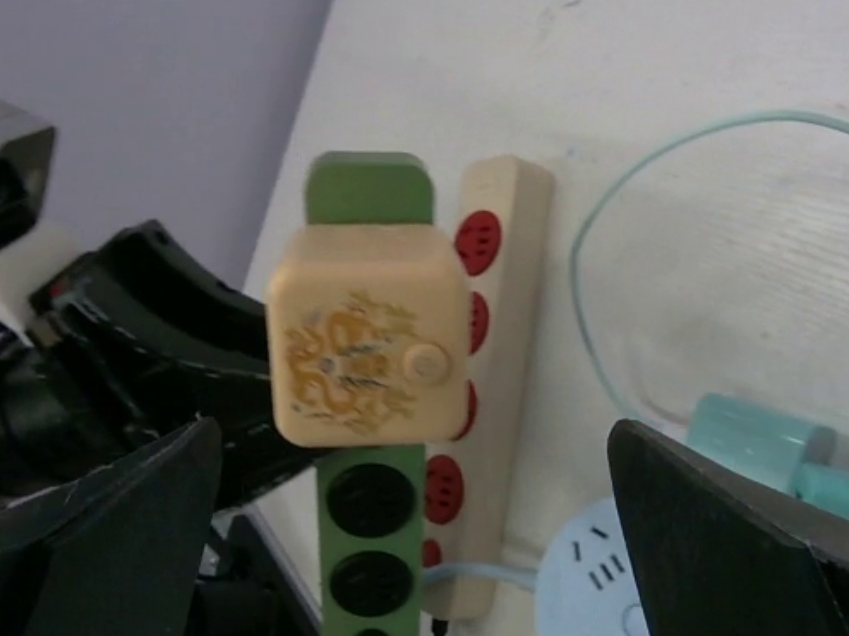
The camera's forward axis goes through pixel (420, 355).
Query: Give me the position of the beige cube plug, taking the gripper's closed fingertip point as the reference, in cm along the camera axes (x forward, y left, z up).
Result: (3.0, 1.3, 3.2)
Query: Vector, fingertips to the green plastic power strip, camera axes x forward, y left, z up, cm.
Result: (11.7, 1.9, -3.4)
